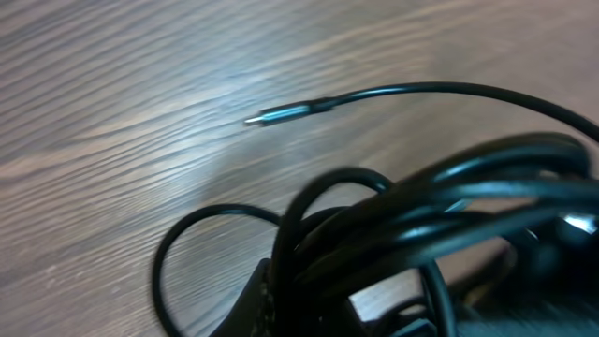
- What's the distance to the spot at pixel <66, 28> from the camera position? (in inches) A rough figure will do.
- 9 inches
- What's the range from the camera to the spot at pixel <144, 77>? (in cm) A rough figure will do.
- 24 centimeters
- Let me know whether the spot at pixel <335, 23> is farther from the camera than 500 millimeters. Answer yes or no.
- no
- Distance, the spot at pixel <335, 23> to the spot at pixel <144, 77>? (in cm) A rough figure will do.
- 16 centimeters
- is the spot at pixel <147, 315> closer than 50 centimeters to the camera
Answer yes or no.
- yes
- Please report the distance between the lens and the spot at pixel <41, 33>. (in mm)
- 220 millimeters
